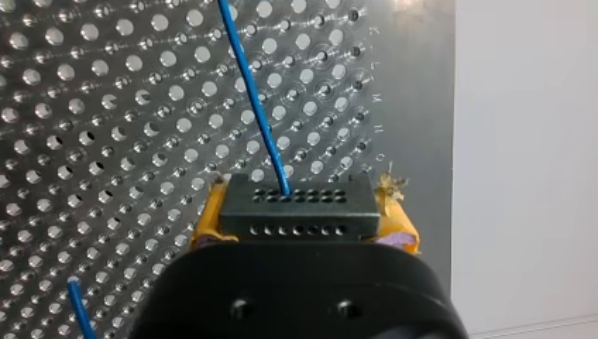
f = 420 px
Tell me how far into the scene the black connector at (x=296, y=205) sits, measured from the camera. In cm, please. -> 11.3 cm from the camera.
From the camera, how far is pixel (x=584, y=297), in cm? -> I'd estimate 93.0 cm.
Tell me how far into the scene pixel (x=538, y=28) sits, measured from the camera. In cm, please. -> Looks like 40.4 cm.
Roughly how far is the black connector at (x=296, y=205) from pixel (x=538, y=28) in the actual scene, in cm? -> It's about 39.8 cm.
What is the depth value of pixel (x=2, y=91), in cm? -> It's roughly 25.2 cm from the lens.
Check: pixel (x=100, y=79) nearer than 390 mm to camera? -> yes
